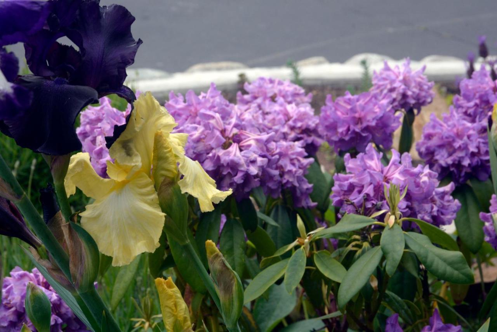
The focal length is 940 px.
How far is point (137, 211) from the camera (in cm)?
70.7
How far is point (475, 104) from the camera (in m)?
1.185
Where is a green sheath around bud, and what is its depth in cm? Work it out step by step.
Position in the image: (225, 285)
Opposite edges: (211, 241), (236, 325)
Apparent size = sqrt((236 - 211)^2 + (325 - 241)^2) = 88 px
Real size ≈ 6.9 cm
Distance = focal length * real size / apparent size = 940 * 6.9 / 88 = 73.7 cm
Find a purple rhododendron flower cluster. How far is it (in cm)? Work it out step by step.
Position in the image: (240, 147)
Opposite edges: (167, 102), (313, 203)
Apparent size = sqrt((313 - 167)^2 + (203 - 102)^2) = 178 px
Real size ≈ 19.5 cm
Distance = focal length * real size / apparent size = 940 * 19.5 / 178 = 103.0 cm
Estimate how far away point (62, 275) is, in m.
0.721
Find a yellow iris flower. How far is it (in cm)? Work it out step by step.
Position in the image: (137, 184)
Opposite edges: (99, 249), (173, 118)
Apparent size = sqrt((173 - 99)^2 + (249 - 118)^2) = 150 px
Real size ≈ 11.7 cm
Distance = focal length * real size / apparent size = 940 * 11.7 / 150 = 73.3 cm
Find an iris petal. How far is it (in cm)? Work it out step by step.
Position in the image: (126, 219)
Opposite edges: (106, 254), (148, 177)
Apparent size = sqrt((148 - 106)^2 + (254 - 177)^2) = 88 px
Real size ≈ 6.6 cm
Distance = focal length * real size / apparent size = 940 * 6.6 / 88 = 70.5 cm
